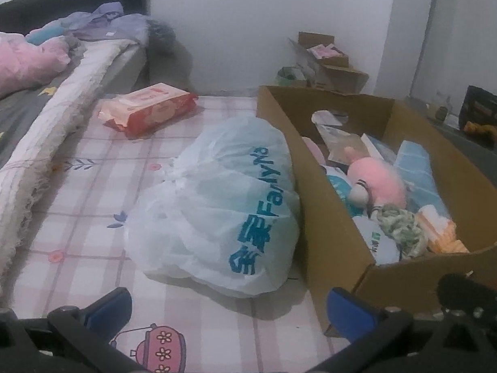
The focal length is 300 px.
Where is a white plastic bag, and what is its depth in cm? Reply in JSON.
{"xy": [221, 223], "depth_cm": 26.2}
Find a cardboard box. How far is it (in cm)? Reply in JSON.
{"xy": [333, 257], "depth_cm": 26.3}
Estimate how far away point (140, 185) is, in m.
0.452
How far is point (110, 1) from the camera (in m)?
1.425
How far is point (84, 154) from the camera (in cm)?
50.4
